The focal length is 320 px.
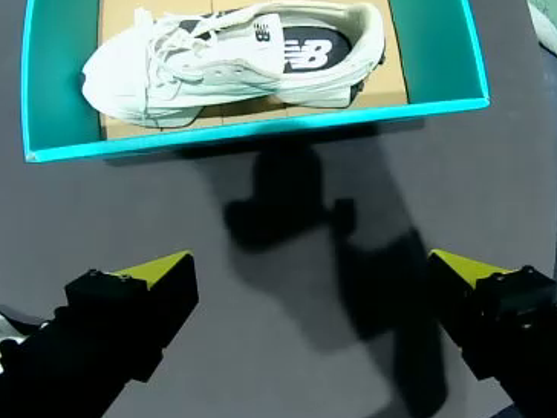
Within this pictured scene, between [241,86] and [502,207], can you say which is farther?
[502,207]

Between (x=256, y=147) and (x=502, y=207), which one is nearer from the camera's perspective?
(x=256, y=147)

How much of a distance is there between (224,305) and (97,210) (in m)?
0.183

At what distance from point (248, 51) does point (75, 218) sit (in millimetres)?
285

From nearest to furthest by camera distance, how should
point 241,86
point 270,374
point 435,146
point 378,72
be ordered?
1. point 241,86
2. point 378,72
3. point 435,146
4. point 270,374

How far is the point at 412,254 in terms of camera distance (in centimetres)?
37.4

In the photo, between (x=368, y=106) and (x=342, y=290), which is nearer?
(x=368, y=106)

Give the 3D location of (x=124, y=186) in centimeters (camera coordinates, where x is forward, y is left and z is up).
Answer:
(33.6, 17.3, 1.9)

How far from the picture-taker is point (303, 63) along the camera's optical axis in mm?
277

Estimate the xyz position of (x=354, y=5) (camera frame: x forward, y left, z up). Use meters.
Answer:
(0.211, -0.058, 0.157)

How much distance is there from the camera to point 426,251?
37.4cm

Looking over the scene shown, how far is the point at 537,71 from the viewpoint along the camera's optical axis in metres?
0.345

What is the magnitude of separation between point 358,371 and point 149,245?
31.2cm

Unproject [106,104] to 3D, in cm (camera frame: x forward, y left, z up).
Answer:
(26.3, 16.4, 8.8)

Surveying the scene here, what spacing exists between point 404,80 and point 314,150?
5.24 inches

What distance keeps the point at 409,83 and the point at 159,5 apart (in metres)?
0.300

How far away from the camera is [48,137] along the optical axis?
0.215 meters

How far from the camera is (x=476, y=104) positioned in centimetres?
20.5

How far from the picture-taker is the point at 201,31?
0.227m

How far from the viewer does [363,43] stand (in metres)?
0.215

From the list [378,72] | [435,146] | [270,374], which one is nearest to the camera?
[378,72]

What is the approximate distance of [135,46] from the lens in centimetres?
23.0

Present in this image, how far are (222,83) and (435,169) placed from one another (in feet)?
0.883
